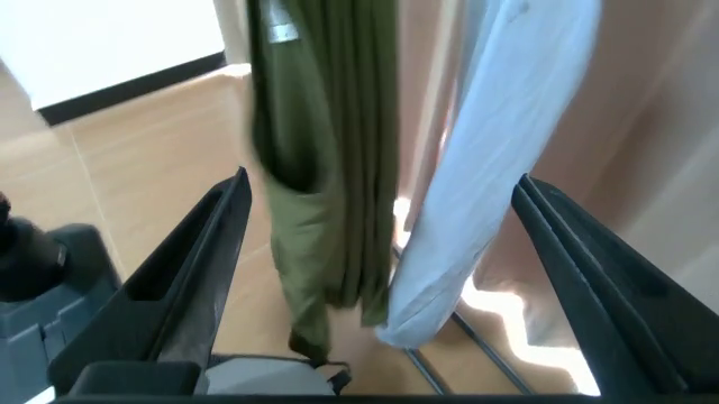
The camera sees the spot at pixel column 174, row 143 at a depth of 1.40 m.
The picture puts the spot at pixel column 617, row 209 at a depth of 0.56 m.
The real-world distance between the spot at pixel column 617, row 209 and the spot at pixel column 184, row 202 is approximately 1.18 m.
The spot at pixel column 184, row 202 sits 1.21 m from the camera.
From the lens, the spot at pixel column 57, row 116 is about 1.56 m away.
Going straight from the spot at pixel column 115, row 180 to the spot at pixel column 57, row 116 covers 0.59 m.
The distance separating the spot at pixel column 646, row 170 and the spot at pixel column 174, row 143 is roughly 1.45 m.
